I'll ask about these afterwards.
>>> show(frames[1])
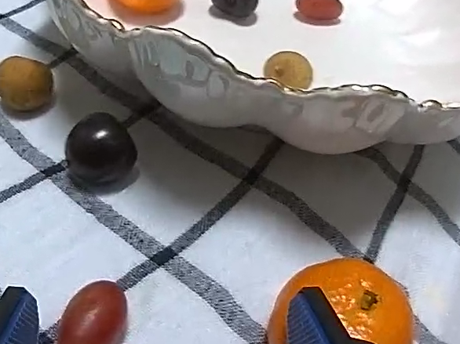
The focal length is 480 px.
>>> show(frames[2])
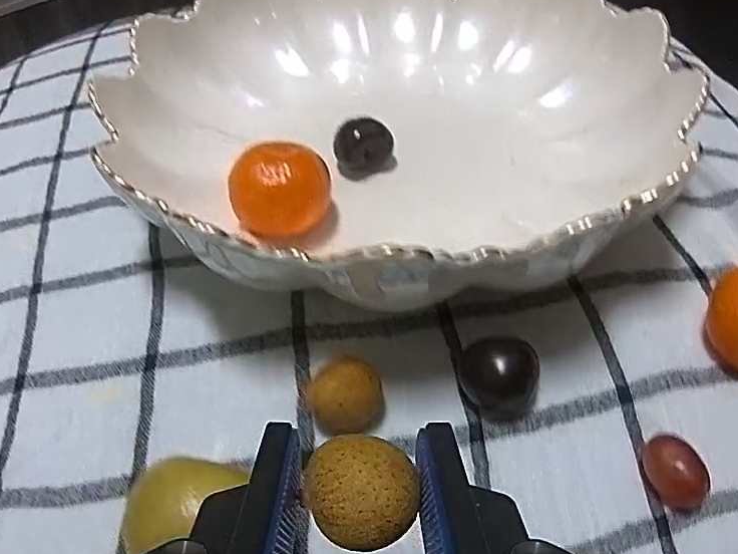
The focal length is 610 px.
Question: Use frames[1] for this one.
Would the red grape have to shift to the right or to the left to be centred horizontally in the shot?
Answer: right

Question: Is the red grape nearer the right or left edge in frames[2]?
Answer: right

